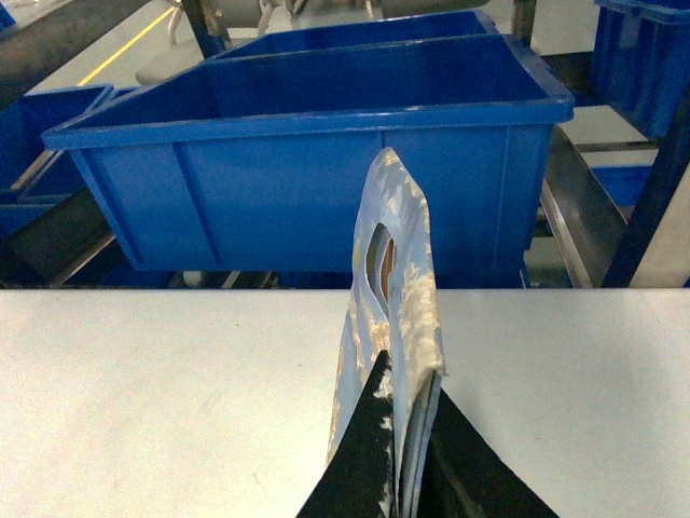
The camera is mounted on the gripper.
Question: Compare the depth of point <16, 371> and point <671, 322>; which is closer to the camera?
Answer: point <671, 322>

Question: how far between point <671, 322> and point <492, 492>
(Unit: millimetres) Digits only.
Answer: 330

Question: Judging from the image, how far is point <141, 253> from point <16, 371>, in millimetres? Digits only.
Answer: 162

Question: i need the depth for point <492, 492>
(Unit: millimetres) Digits only.
Answer: 61

